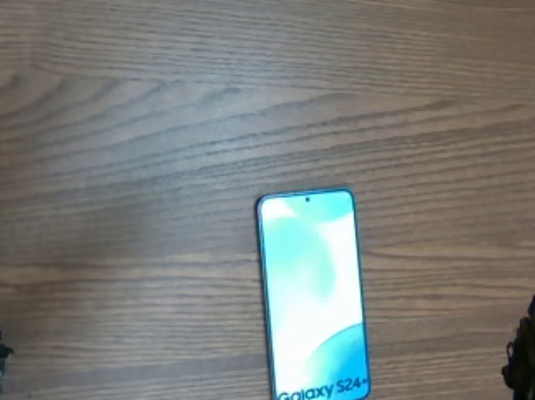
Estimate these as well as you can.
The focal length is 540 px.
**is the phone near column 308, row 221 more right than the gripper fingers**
Yes.

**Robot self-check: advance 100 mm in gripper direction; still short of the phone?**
Yes.

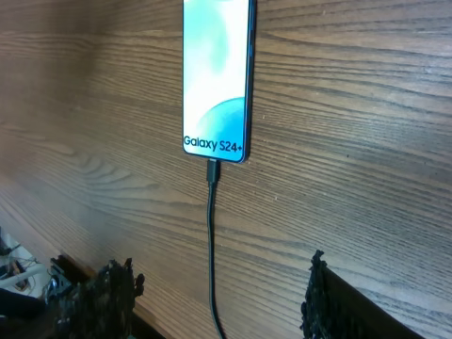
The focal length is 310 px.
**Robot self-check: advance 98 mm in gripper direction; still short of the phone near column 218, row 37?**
Yes.

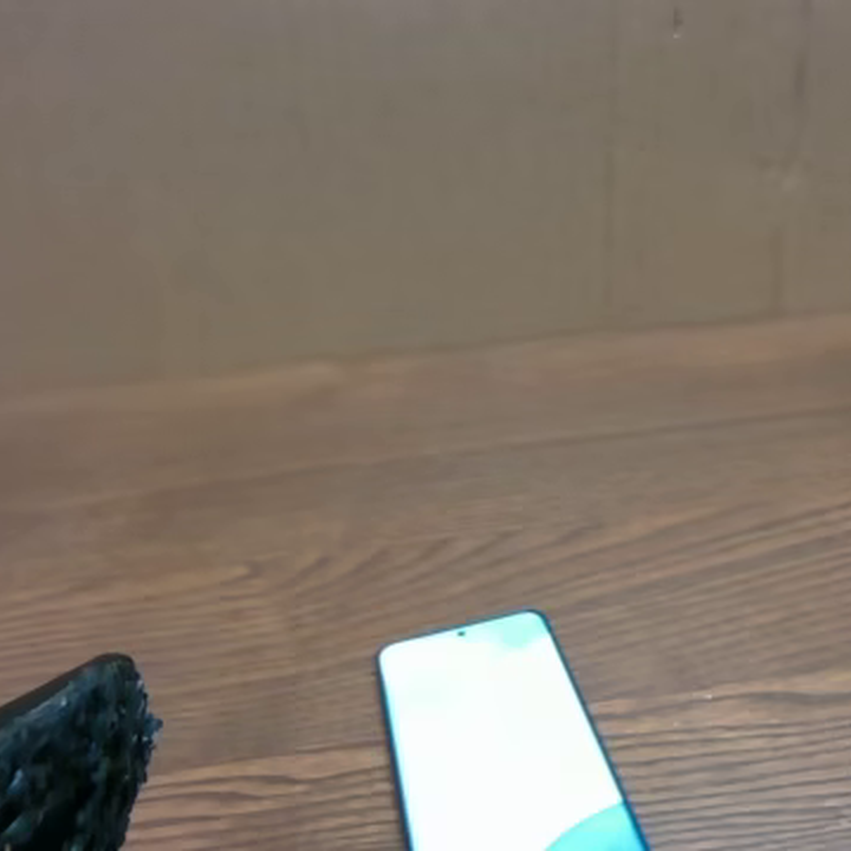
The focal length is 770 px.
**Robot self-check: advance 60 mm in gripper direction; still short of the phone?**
Yes.

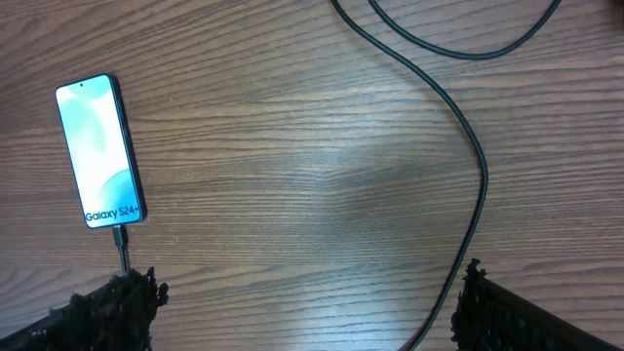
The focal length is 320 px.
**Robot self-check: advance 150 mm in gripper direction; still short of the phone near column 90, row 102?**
Yes.

